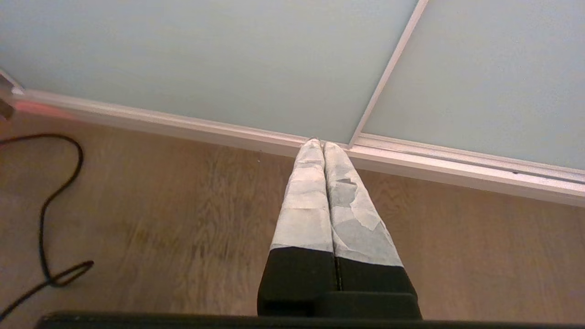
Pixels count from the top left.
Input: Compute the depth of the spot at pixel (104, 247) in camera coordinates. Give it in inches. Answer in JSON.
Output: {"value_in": 26}
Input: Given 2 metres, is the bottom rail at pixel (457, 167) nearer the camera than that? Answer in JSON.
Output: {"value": true}
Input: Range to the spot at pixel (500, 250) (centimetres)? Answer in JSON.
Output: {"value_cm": 77}
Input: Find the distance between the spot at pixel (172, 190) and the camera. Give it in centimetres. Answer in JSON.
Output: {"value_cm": 74}
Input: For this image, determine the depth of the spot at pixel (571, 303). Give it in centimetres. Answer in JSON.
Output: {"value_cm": 73}
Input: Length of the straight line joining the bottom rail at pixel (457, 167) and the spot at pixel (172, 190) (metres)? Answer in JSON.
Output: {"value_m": 0.74}
